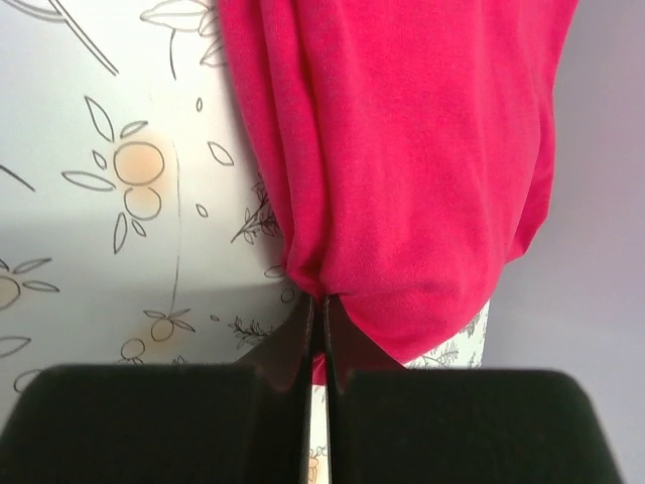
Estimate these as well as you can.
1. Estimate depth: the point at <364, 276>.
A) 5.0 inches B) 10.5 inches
A) 5.0 inches
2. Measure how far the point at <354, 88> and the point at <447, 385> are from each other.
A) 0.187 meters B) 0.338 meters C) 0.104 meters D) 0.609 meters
C) 0.104 meters
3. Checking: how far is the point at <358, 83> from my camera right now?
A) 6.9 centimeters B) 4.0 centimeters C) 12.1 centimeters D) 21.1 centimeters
C) 12.1 centimeters
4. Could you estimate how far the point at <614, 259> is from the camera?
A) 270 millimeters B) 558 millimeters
A) 270 millimeters
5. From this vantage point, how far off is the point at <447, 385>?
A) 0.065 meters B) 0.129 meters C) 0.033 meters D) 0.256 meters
C) 0.033 meters
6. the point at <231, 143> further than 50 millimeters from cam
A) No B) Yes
B) Yes
